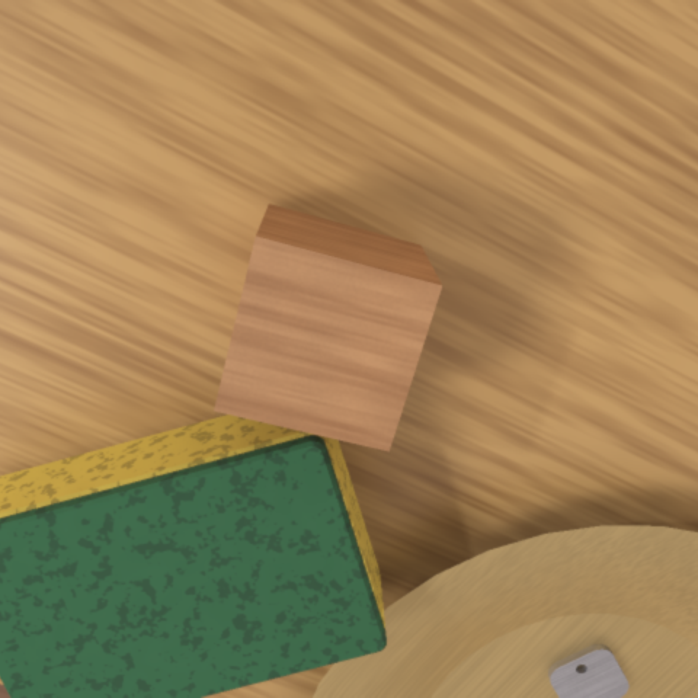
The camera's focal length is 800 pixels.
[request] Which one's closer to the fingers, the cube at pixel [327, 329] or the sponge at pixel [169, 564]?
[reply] the cube
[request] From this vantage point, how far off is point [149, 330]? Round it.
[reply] about 0.24 m
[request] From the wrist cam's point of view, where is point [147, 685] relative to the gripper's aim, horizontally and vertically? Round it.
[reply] left 0.07 m, then down 0.10 m
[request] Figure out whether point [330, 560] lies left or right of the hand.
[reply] left
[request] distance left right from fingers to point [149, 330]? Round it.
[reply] left 0.07 m
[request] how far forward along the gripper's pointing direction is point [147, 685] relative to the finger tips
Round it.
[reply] about 0.11 m
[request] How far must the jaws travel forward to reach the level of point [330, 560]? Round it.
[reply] about 0.11 m
